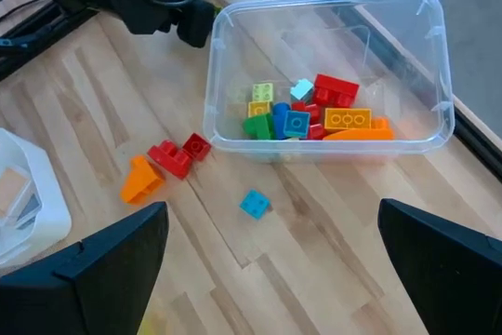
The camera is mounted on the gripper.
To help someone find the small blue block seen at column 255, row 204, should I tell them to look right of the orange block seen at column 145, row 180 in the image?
Yes

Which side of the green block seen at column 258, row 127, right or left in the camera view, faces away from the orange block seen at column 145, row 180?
Right

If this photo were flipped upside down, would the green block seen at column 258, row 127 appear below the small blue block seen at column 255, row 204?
Yes

